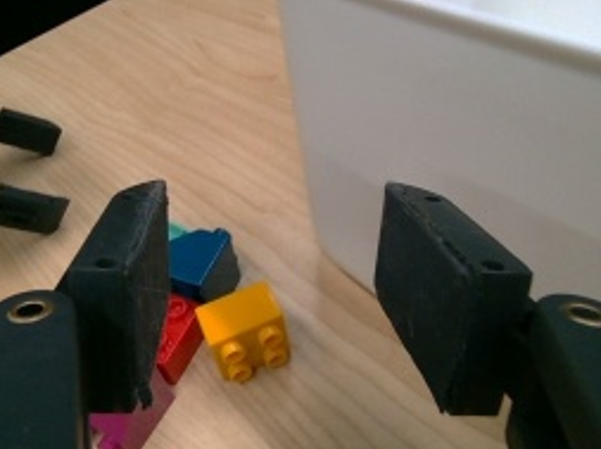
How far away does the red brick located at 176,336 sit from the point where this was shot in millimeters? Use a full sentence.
The camera is 218 millimetres from the red brick located at 176,336.
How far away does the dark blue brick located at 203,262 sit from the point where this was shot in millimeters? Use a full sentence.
The camera is 226 millimetres from the dark blue brick located at 203,262.
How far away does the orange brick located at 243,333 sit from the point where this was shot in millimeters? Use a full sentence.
The camera is 199 millimetres from the orange brick located at 243,333.
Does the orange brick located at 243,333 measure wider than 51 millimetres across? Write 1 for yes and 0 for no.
0
